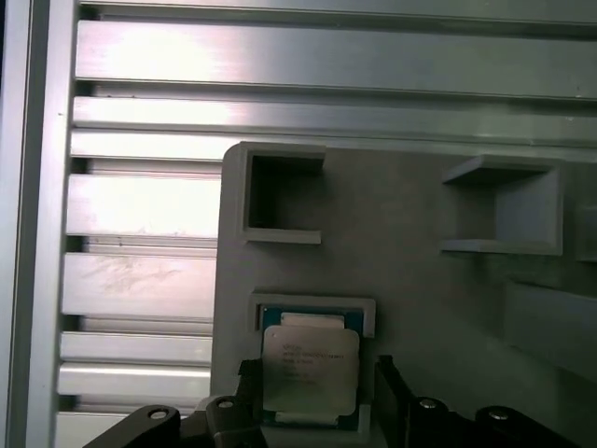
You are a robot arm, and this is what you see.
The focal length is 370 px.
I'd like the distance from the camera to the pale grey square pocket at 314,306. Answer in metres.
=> ~0.168 m
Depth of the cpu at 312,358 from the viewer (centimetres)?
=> ~16.3 cm
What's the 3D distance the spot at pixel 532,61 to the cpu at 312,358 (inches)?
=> ~7.4 in
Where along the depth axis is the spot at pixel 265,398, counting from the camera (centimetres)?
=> ~16.2 cm
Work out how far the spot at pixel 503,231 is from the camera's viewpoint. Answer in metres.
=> ~0.175 m
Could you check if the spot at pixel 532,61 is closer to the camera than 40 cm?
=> yep
